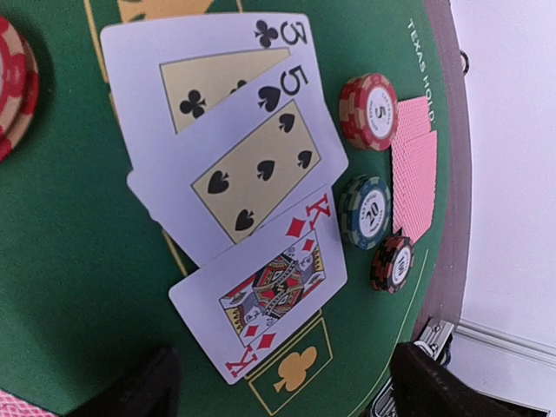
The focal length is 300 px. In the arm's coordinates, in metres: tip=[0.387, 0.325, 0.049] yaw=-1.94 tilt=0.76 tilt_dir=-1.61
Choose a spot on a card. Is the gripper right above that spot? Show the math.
Card: pixel (244, 303)
Going straight down, the gripper lands at: (235, 327)
Offset right in the picture ≈ 0.005 m
Offset up in the picture ≈ 0.010 m
Picture right, in the arm's axes = (cos(yaw), sin(yaw)) = (cos(-1.94), sin(-1.94)) = (-0.361, -0.933)
Picture up, in the arm's axes = (-sin(yaw), cos(yaw)) = (0.933, -0.361)
Move = offset right * picture right + offset up * picture up = 0.005 * (-0.361, -0.933) + 0.010 * (0.933, -0.361) = (0.008, -0.008) m
Goal = tip + move = (0.387, 0.325) + (0.008, -0.008) = (0.395, 0.317) m
Length of the move = sqrt(0.008^2 + (-0.008)^2) = 0.011 m
Lined up (within 0.02 m)? 0.011 < 0.02, so yes
